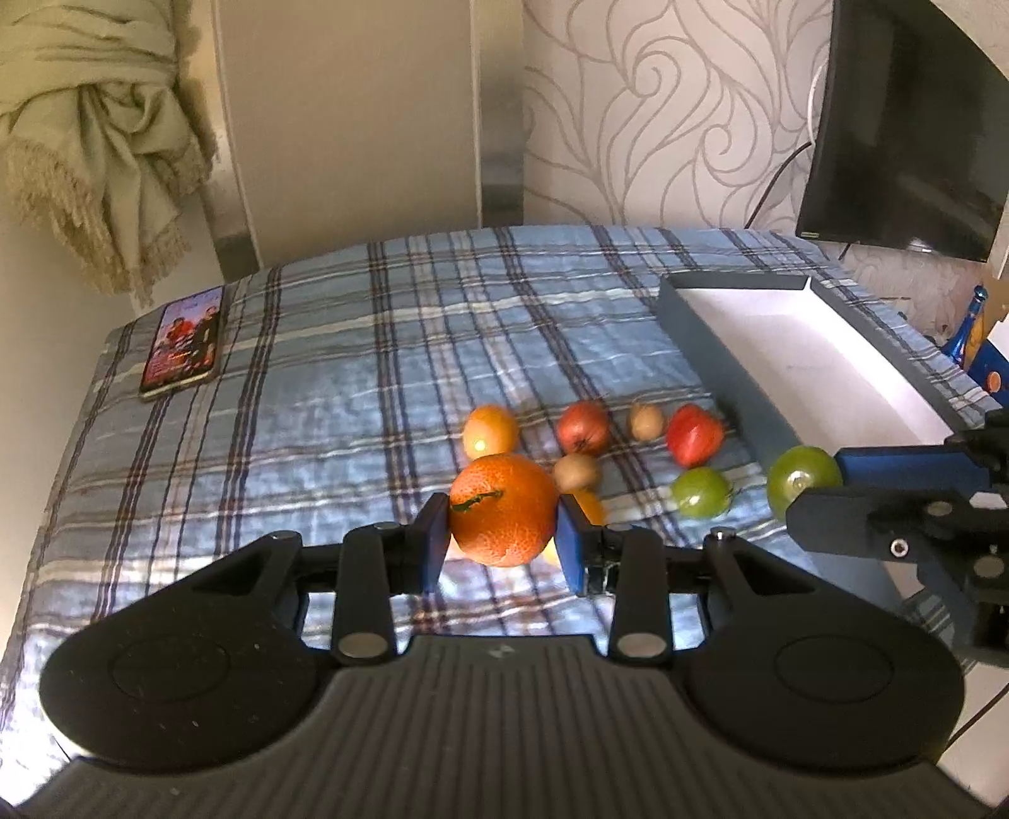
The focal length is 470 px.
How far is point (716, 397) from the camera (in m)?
0.30
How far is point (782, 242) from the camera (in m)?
0.52
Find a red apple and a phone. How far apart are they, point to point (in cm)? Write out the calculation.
Red apple: at (584, 427), depth ≈ 25.4 cm
Phone: at (184, 340), depth ≈ 35.7 cm
Difference across the image ≈ 34.1 cm
Depth difference = 35.7 - 25.4 = 10.3 cm
Distance = sqrt(difference across the image^2 + depth difference^2) = sqrt(34.1^2 + 10.3^2) = 35.6 cm
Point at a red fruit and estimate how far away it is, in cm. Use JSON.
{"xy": [695, 436], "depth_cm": 24.3}
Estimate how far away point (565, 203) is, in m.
0.61
